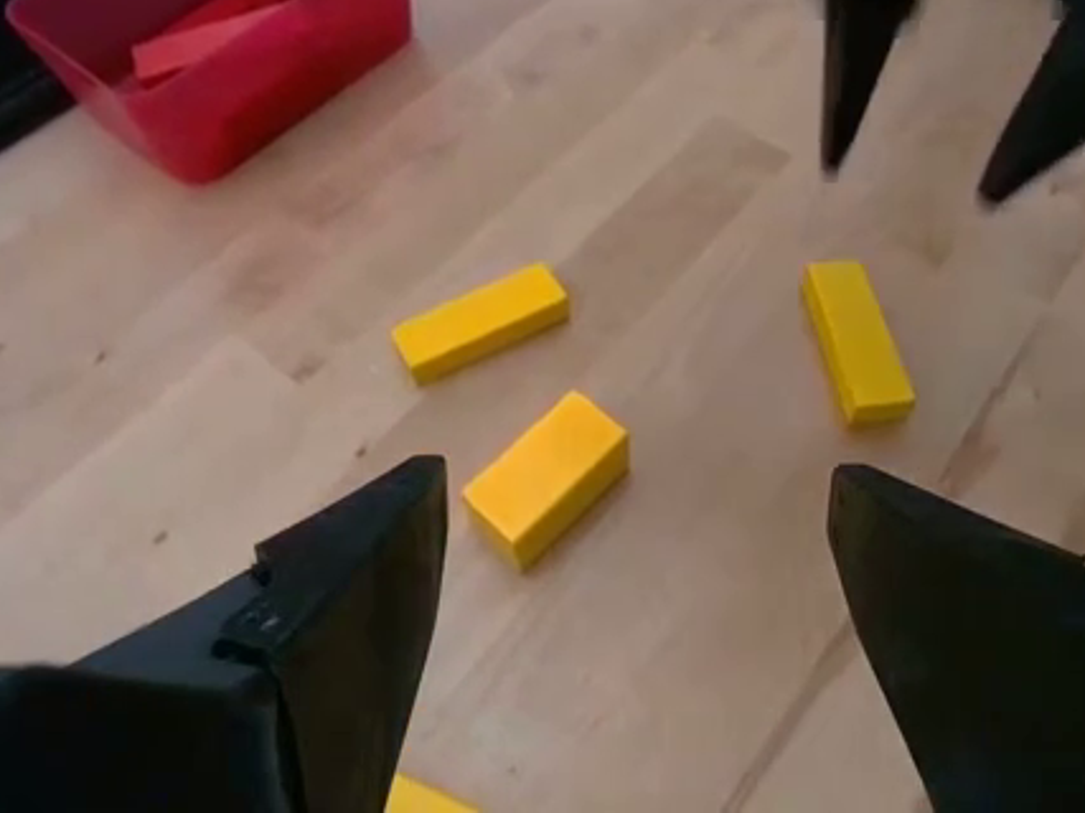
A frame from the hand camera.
Input: If this image were rotated a full 360 degrees, on which side of the small yellow block at (855,339) would the red block at (179,49) be, left or right?
Output: left
Input: Working up from the photo's lower edge, would the red block at (179,49) be met later than the small yellow block at (855,339)?
Output: yes
Input: With pixel rows counted downward from the top edge, which has the smaller row number, the small yellow block at (855,339) or the red block at (179,49)?
Output: the red block
Input: Viewed from the camera, which direction does the red block at (179,49) move if it trades places with the small yellow block at (855,339): left or right?
Output: right
Input: After spinning the image a half circle, would the red bin at (194,118) lie right or left of centre?
Output: right
Input: Suppose the photo fades out column by column, beginning on the right. Is the red bin at (194,118) gone before the middle of the picture?
Output: no
